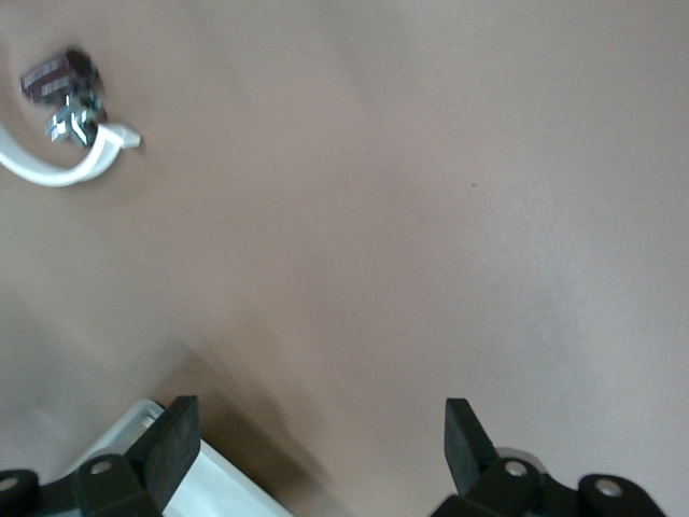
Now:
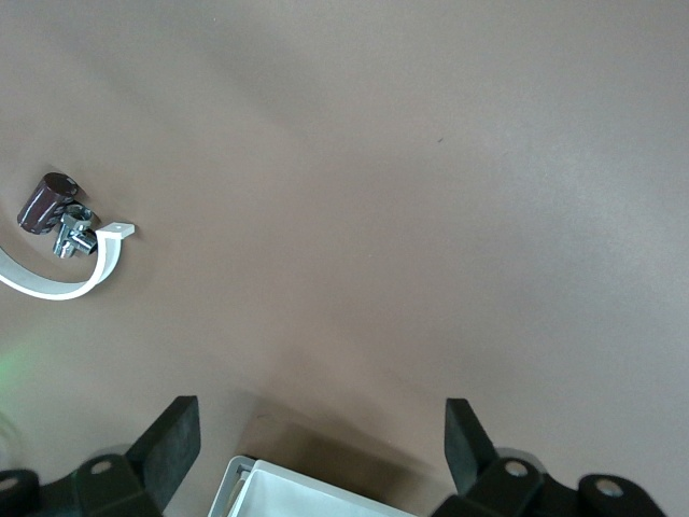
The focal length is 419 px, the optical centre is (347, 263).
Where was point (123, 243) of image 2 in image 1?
[121, 152]
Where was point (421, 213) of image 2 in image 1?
[426, 244]
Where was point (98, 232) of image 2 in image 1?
[100, 128]
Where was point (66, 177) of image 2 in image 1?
[89, 60]
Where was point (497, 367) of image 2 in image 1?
[434, 414]
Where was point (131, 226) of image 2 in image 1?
[137, 138]
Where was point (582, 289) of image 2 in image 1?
[542, 374]
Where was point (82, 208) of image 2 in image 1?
[93, 97]
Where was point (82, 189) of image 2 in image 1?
[101, 78]
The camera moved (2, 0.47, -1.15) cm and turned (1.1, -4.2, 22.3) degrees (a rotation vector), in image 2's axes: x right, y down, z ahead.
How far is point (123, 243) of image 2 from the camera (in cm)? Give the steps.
Match in image 1: (121, 152)
Lens distortion: small
Corrected for the turn = (121, 152) rotated by (-1.1, 4.2, -22.3) degrees = (137, 249)
Parallax in x = 137 - 123 = 14 px
Pixels from centre = 137 - 347 = -210 px
Depth = (focal length × move right - pixels from centre × move ahead) / parallax = (419 × 2 - (-210) × (-1.15)) / 14 = (838 - 241.5) / 14 = 596.5 / 14 = 42.6 cm
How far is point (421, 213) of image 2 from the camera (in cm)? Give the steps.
Match in image 1: (426, 244)
Lens distortion: small
Corrected for the turn = (426, 244) rotated by (-1.1, 4.2, -22.3) degrees = (446, 217)
Parallax in x = 446 - 421 = 25 px
Pixels from centre = 446 - 347 = 99 px
Depth = (focal length × move right - pixels from centre × move ahead) / parallax = (419 × 2 - 99 × (-1.15)) / 25 = (838 - (-113.85)) / 25 = 951.85 / 25 = 38.1 cm
